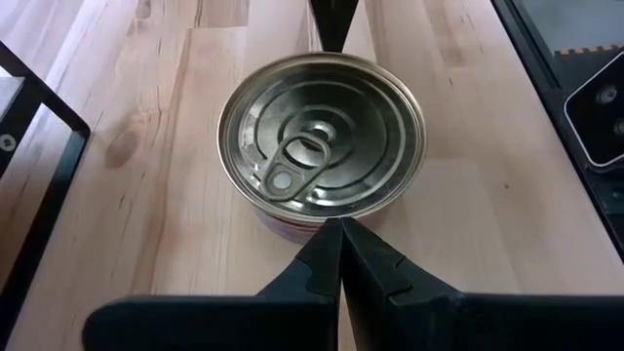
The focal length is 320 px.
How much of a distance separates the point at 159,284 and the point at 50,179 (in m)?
0.091

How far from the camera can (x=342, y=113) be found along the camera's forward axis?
0.137 m

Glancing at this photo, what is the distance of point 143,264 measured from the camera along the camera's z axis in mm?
148

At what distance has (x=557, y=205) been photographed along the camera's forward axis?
15.8 centimetres

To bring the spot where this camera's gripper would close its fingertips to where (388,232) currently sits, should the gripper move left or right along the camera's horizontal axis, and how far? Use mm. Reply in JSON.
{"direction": "right", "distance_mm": 26}

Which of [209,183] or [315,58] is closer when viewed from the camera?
[315,58]

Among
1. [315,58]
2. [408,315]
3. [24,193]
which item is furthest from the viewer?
[24,193]

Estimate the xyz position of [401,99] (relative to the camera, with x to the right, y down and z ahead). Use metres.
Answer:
(0.038, -0.034, 0.136)

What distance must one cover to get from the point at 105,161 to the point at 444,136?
191mm

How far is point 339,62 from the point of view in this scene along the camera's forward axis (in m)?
0.141

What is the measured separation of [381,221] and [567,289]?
0.283 feet

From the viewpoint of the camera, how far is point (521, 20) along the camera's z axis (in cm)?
22.3

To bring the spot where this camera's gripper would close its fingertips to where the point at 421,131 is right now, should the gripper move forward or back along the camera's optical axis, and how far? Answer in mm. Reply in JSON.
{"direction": "forward", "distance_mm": 21}

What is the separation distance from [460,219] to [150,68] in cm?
21.2

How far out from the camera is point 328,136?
0.440 ft

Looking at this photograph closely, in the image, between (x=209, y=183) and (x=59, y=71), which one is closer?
(x=209, y=183)

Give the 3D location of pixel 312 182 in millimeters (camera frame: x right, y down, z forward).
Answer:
(-1, 2, 127)

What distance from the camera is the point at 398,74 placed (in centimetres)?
20.2

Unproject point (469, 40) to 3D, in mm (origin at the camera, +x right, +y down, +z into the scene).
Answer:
(107, -95, 216)

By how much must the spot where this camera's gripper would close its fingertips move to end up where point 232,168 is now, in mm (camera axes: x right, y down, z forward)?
(-43, -23, 17)

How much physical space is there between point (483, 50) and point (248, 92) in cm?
16.8

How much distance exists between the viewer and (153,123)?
18.8 centimetres

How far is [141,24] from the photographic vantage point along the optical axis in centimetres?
23.2

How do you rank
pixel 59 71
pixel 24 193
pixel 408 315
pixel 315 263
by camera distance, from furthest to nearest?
pixel 59 71 > pixel 24 193 > pixel 315 263 > pixel 408 315

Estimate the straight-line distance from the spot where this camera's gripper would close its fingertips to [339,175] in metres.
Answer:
0.027

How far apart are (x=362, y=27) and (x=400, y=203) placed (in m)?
0.136

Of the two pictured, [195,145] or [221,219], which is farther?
[195,145]
